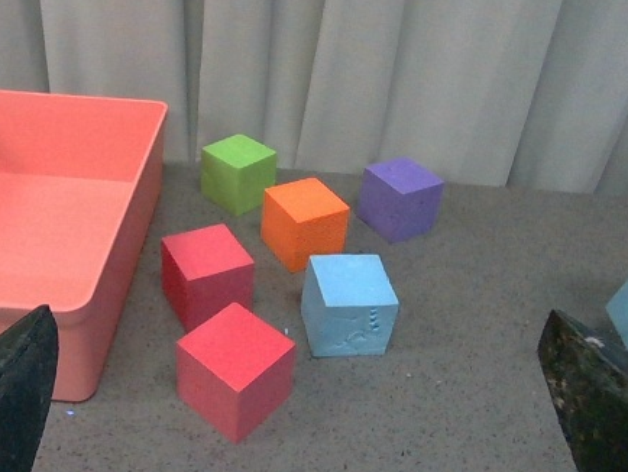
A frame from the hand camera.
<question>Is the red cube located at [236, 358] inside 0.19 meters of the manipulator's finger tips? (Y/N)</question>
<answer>N.</answer>
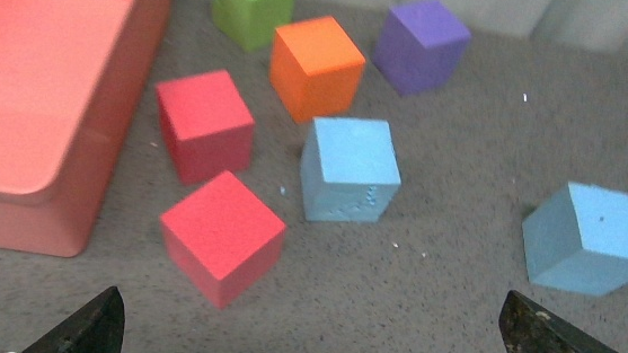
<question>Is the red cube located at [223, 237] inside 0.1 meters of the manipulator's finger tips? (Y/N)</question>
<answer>N.</answer>
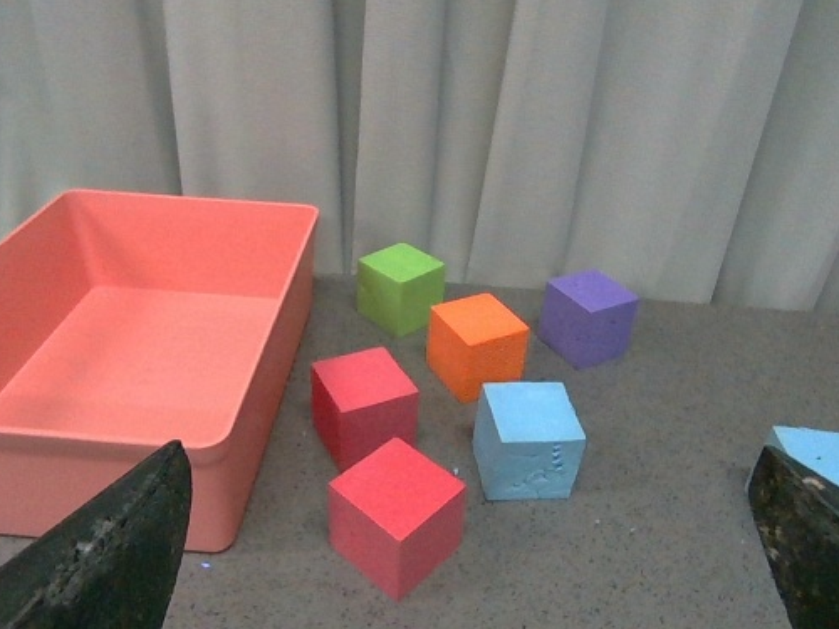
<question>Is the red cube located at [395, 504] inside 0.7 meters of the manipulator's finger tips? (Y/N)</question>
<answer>Y.</answer>
